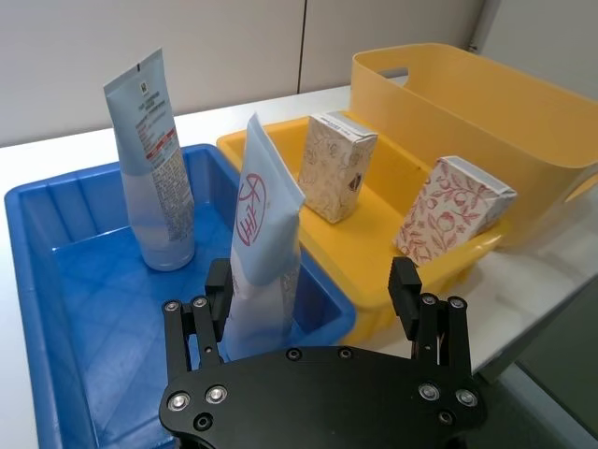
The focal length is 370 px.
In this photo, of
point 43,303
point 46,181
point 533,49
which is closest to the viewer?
point 43,303

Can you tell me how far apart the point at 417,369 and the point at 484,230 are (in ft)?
0.732

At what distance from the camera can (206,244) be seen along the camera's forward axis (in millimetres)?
342

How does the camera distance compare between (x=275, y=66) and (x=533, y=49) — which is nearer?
(x=275, y=66)

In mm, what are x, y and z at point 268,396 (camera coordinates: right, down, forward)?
(-9, 50, 107)

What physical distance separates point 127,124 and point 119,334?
0.160m

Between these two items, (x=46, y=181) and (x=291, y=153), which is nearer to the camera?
(x=46, y=181)

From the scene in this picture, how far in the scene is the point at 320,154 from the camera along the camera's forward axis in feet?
1.141

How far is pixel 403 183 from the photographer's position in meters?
0.389

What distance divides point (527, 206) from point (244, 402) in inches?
12.88

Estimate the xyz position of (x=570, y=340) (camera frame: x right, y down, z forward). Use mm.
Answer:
(637, 267, 851)

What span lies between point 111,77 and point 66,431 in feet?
1.274

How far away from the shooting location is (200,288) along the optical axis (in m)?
0.310

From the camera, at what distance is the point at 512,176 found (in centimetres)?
32.1

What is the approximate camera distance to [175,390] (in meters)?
0.109

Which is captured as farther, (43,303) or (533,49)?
(533,49)

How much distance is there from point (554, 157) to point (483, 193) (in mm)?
269

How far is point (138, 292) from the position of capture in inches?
11.84

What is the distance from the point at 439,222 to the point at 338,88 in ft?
1.417

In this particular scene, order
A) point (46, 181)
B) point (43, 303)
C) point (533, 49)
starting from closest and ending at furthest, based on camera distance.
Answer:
1. point (43, 303)
2. point (46, 181)
3. point (533, 49)

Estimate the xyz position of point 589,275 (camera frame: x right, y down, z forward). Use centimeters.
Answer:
(31.3, 5.4, 39.2)

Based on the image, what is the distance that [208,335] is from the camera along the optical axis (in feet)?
0.470

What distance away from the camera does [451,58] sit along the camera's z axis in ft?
1.710
